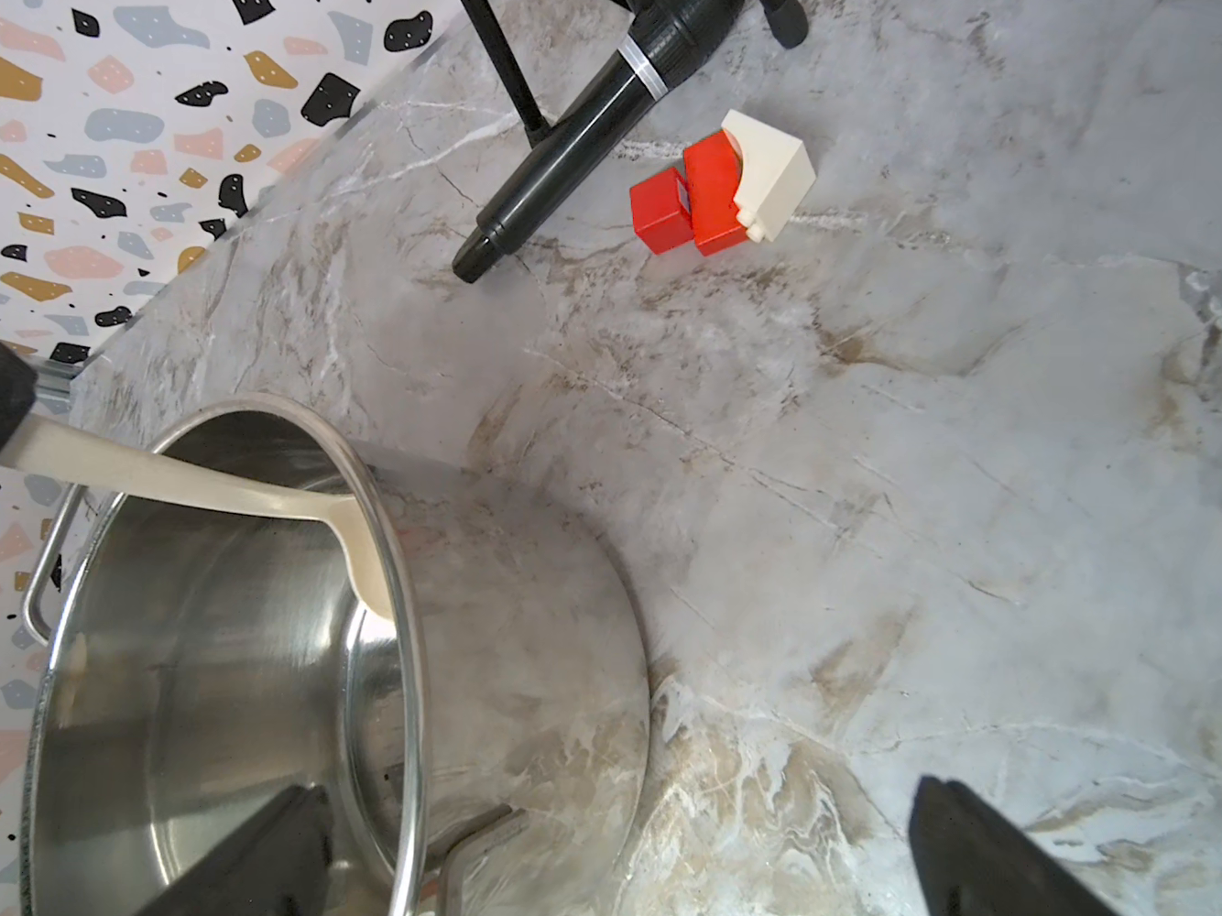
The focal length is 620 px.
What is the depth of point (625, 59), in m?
0.355
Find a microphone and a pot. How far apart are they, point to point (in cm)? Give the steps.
Microphone: pixel (680, 25), depth ≈ 34.3 cm
Pot: pixel (228, 681), depth ≈ 34.6 cm
Difference across the image ≈ 42.6 cm
Depth difference = 34.6 - 34.3 = 0.3 cm
Total distance = sqrt(difference across the image^2 + depth difference^2) = sqrt(42.6^2 + 0.3^2) = 42.6 cm
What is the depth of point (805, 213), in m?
0.323
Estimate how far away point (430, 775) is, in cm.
17.9
